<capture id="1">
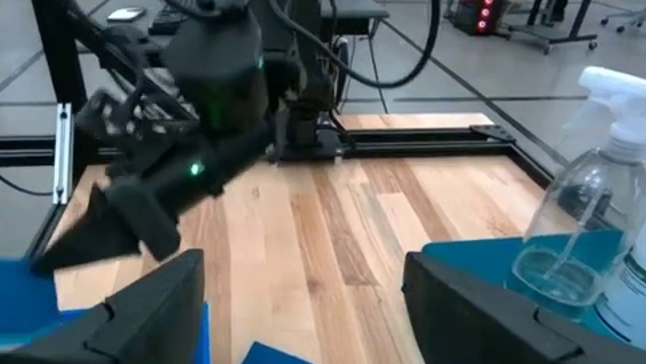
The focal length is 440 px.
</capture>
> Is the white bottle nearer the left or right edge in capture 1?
right
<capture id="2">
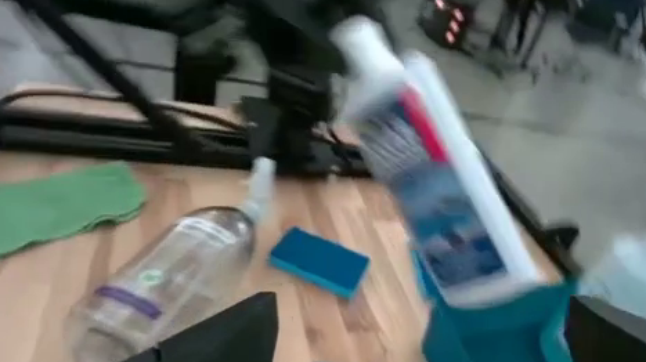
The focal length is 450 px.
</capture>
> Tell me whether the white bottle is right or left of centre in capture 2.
right
